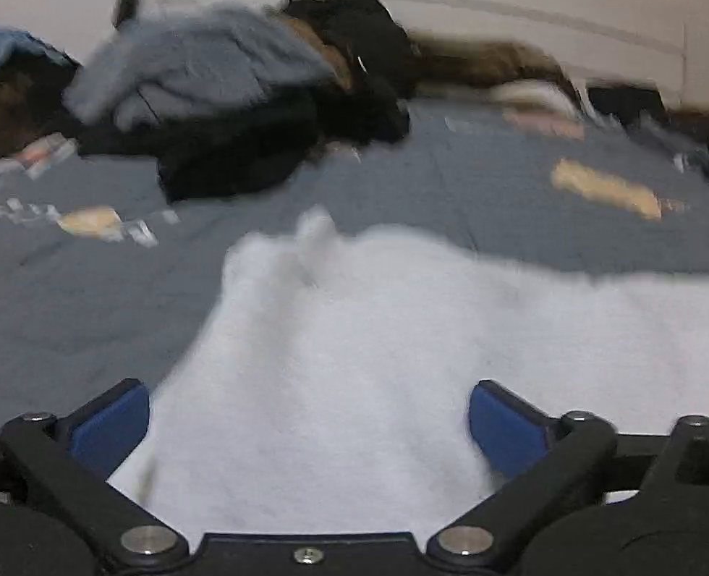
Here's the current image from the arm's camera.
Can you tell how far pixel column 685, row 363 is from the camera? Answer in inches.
Its depth is about 8.5 in.

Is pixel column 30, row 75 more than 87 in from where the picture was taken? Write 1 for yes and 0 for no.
0

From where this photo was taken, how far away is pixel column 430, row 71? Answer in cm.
Roughly 136.0 cm.

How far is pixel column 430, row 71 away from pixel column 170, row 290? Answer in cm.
I'd say 119.4 cm.

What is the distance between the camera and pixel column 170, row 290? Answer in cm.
I'd say 37.6 cm.

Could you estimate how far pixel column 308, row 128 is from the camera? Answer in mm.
689 mm from the camera.

